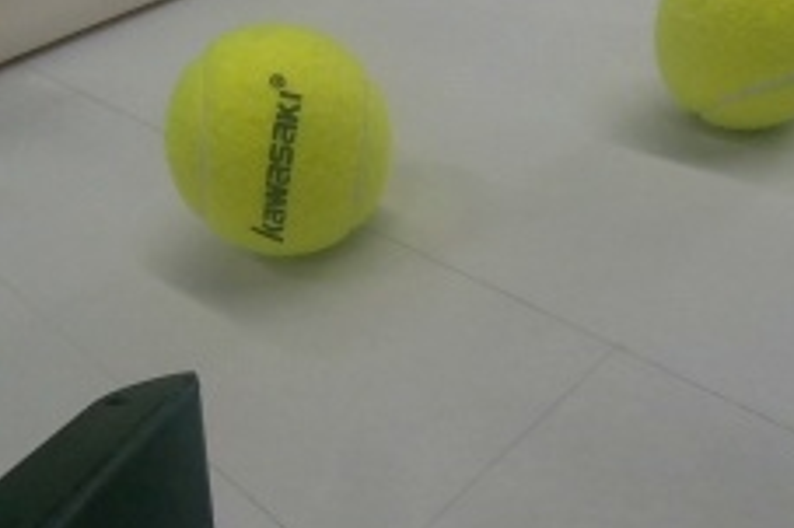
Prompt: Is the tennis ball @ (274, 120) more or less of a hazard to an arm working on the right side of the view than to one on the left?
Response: less

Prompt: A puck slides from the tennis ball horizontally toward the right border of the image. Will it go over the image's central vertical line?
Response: yes

